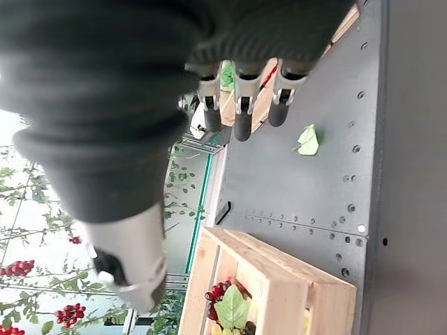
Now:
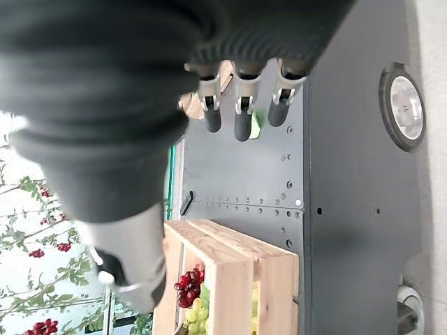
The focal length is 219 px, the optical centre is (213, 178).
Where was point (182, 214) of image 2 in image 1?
[217, 224]
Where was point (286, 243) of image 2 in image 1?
[341, 271]
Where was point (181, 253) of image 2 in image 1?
[215, 263]
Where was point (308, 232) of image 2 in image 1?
[370, 263]
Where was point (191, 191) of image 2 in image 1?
[229, 201]
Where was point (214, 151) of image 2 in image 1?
[260, 163]
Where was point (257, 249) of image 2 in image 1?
[308, 272]
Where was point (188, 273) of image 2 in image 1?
[221, 284]
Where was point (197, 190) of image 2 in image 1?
[235, 202]
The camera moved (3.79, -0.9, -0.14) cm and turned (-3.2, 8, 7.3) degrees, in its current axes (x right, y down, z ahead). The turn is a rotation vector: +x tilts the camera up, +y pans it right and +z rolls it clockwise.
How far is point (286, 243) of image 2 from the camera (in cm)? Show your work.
In image 1: (341, 271)
Lens distortion: small
Corrected for the turn = (341, 271) rotated by (3.2, -8, -7.3) degrees = (310, 238)
Parallax in x = 310 − 286 = 24 px
Pixels from centre = 310 − 213 = 97 px
Depth = (focal length × move right − pixels from centre × move ahead) ÷ parallax = (219 × 3.79 − 97 × (-0.14)) ÷ 24 = (830.01 − (-13.58)) ÷ 24 = 843.59 ÷ 24 = 35.1 cm
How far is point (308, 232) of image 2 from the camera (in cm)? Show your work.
In image 1: (370, 263)
Lens distortion: small
Corrected for the turn = (370, 263) rotated by (3.2, -8, -7.3) degrees = (333, 226)
Parallax in x = 333 − 308 = 25 px
Pixels from centre = 333 − 213 = 120 px
Depth = (focal length × move right − pixels from centre × move ahead) ÷ parallax = (219 × 3.79 − 120 × (-0.14)) ÷ 25 = (830.01 − (-16.8)) ÷ 25 = 846.81 ÷ 25 = 33.9 cm
